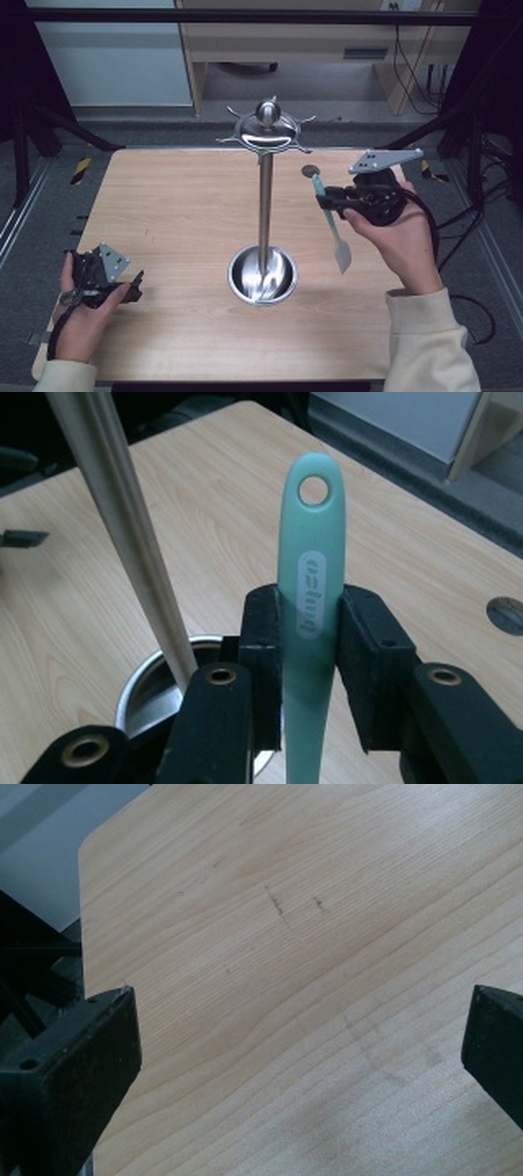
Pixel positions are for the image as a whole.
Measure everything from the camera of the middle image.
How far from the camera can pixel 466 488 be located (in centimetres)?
142.7

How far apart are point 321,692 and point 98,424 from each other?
111 mm

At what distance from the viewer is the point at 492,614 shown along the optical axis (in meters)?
0.384

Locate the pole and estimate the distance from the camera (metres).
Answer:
(126,531), 0.159 metres

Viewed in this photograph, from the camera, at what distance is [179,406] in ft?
5.529

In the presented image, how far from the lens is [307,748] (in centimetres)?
13.1

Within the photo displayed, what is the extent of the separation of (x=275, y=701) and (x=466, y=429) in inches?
60.54

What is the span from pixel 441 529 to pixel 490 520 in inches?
41.40

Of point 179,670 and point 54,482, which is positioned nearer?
point 179,670

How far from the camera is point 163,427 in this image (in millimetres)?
1633

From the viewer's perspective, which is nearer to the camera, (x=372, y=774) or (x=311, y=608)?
(x=311, y=608)

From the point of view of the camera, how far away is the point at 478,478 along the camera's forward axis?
4.806 feet

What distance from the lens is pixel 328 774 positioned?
29.5 cm

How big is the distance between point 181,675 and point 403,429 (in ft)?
5.029

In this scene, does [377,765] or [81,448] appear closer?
[81,448]

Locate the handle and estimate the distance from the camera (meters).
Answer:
(311, 558), 0.093 meters

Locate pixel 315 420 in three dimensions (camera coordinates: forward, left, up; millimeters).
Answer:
(1760, -249, 779)

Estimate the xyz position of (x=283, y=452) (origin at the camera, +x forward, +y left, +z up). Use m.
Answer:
(0.579, -0.034, 0.207)

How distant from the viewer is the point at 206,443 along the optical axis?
0.599 metres
